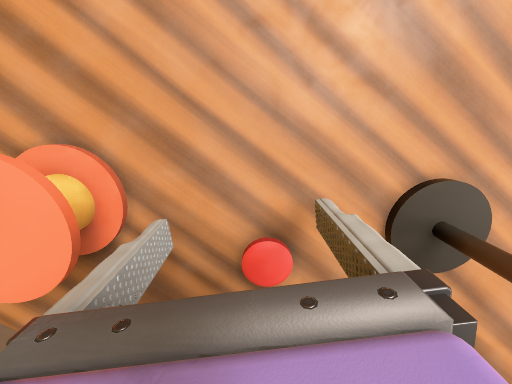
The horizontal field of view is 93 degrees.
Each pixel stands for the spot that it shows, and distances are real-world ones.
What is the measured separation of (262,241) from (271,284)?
0.145ft

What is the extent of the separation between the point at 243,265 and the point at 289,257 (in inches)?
1.71

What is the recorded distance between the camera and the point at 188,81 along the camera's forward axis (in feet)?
0.630

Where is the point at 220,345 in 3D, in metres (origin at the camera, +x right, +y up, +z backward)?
(-0.008, -0.035, -0.055)

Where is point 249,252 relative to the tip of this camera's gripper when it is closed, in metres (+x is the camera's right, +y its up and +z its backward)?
(0.004, -0.031, -0.038)

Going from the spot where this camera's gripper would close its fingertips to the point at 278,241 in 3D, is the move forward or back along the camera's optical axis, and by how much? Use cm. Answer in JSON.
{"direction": "forward", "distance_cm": 4.1}

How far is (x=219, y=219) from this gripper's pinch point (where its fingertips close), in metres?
0.046

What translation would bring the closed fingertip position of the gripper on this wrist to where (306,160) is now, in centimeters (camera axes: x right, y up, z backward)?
(5.4, 5.1, -2.6)

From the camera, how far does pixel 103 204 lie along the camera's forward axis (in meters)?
0.209

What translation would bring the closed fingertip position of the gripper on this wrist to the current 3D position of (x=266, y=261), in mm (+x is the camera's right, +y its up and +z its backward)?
(20, -39, -38)

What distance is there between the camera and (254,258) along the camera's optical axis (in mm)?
220

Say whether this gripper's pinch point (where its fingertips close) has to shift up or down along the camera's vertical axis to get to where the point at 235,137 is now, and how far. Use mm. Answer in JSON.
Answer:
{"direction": "up", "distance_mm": 70}

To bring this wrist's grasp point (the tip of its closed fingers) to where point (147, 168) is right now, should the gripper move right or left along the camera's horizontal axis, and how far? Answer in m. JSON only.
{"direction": "left", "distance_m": 0.084}

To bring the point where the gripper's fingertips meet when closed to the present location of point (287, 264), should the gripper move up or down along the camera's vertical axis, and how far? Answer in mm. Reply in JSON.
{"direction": "down", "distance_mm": 43}

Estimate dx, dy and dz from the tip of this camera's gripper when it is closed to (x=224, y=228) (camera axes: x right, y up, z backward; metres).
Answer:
(-0.019, -0.010, -0.041)

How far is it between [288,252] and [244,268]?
4.4 centimetres

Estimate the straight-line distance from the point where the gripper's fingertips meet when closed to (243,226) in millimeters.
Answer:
42

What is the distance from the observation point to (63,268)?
156mm

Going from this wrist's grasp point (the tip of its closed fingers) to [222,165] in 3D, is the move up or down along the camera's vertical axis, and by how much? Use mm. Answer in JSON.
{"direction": "up", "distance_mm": 47}

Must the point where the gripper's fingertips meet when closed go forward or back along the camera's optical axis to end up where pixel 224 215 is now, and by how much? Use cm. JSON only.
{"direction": "forward", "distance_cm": 3.8}
